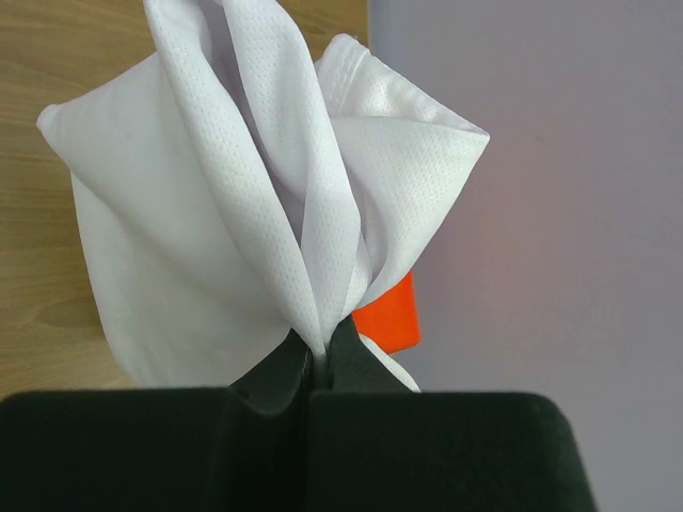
Between the surface at 16,78 and the surface at 554,298, the one more in the foreground is the surface at 16,78.
Between the surface at 439,284 and the surface at 613,98, the one more in the foreground is the surface at 613,98.
Between the surface at 195,41 and the surface at 531,57, the one more in the foreground is the surface at 195,41.
